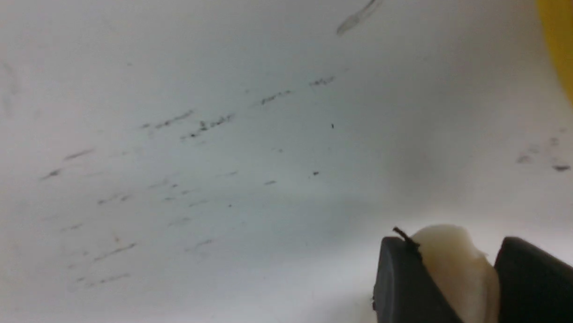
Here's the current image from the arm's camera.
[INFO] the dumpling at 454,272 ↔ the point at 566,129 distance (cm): 5
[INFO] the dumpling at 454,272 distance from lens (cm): 11
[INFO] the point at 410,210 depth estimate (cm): 13
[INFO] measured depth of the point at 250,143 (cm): 13
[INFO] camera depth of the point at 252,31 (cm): 12
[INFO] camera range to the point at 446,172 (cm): 13
